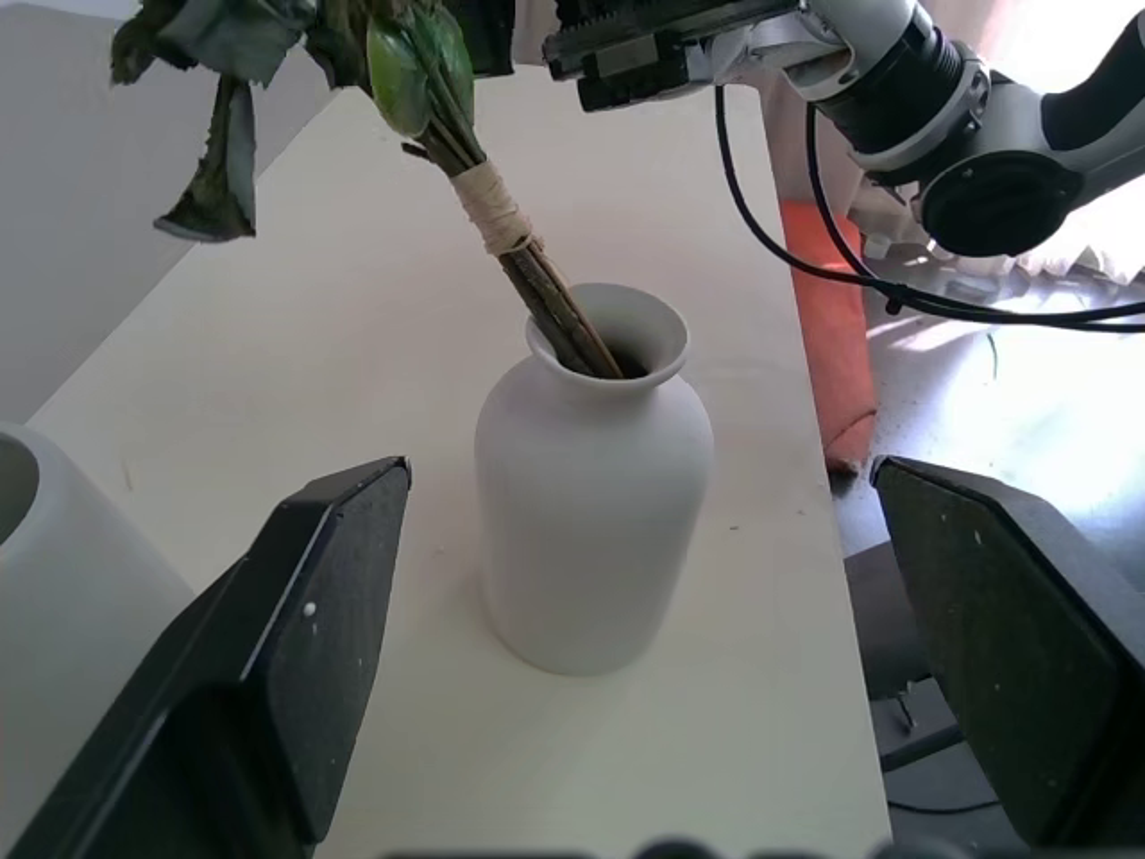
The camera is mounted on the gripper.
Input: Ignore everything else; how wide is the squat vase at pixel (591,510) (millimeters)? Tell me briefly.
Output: Side to side, the width of the squat vase at pixel (591,510) is about 71 millimeters.
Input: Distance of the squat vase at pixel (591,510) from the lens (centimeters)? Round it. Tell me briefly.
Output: Measured from the camera, the squat vase at pixel (591,510) is 20 centimeters away.
